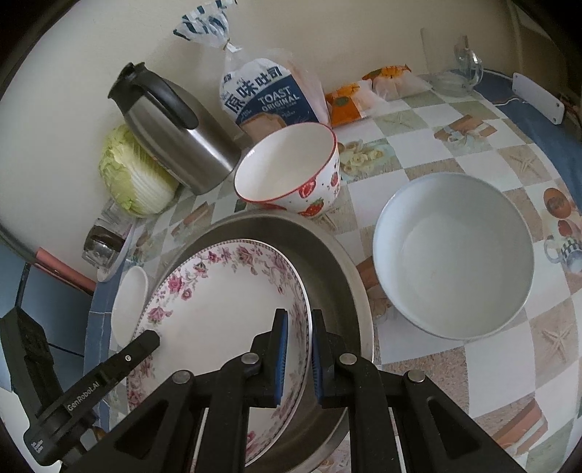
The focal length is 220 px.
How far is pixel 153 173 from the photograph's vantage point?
34.9 centimetres

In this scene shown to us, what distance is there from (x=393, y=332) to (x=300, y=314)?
0.082 metres

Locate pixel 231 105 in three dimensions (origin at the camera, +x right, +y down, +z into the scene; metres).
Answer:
(-0.089, -0.212, 0.253)

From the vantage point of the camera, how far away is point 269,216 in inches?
7.30

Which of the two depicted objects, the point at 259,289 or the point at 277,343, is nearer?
the point at 277,343

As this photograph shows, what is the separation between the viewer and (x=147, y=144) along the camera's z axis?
0.914 ft

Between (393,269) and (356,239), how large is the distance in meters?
0.072

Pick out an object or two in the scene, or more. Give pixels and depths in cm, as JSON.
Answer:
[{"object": "white round bowl", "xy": [455, 255], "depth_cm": 13.4}, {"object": "strawberry-patterned bowl", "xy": [291, 171], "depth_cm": 25.9}, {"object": "round steel basin", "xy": [327, 262], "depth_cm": 14.5}]

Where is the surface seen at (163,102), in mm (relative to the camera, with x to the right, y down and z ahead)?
(-169, -198, 199)

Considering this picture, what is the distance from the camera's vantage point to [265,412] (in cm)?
11.5

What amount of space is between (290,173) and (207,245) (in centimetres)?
13.1

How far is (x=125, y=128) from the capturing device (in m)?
0.282

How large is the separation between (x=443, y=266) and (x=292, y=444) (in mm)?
158

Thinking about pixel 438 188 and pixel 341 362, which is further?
pixel 438 188

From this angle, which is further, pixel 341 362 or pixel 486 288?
pixel 486 288

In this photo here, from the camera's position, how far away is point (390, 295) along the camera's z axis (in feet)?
0.380

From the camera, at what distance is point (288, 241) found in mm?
177

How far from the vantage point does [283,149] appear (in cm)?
24.2
